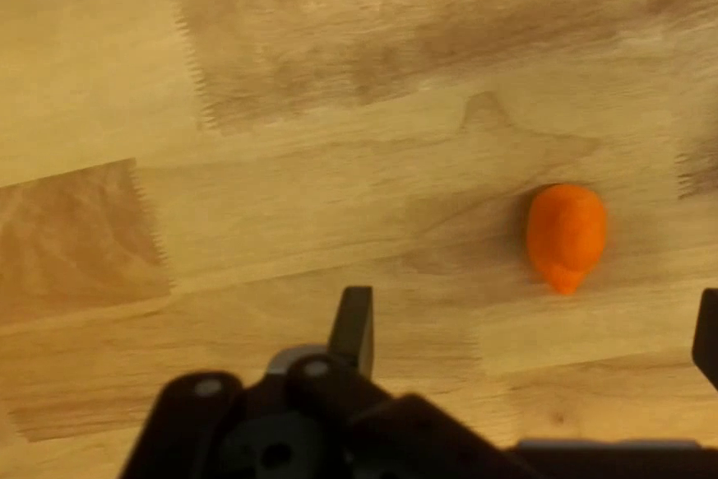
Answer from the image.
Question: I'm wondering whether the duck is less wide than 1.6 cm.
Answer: no

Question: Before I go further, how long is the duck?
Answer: 5.1 cm

